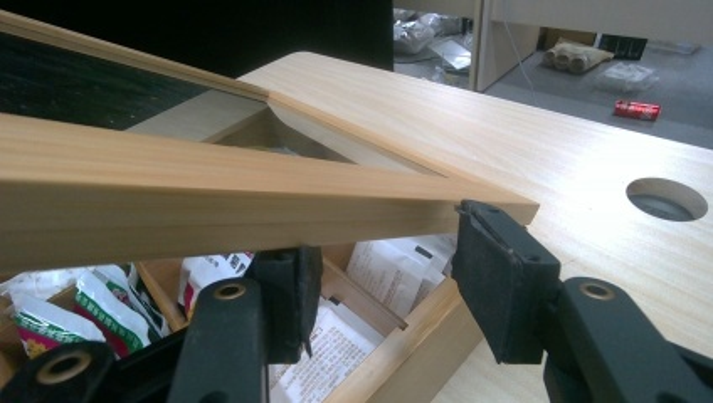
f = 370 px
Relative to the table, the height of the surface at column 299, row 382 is 4.5 centimetres.
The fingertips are 13.1 centimetres off the table.
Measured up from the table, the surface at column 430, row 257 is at 6.3 centimetres.
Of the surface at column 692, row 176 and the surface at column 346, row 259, the surface at column 346, row 259 is higher.
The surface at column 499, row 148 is 0.0 centimetres above the table.
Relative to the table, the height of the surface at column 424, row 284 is 5.0 centimetres.
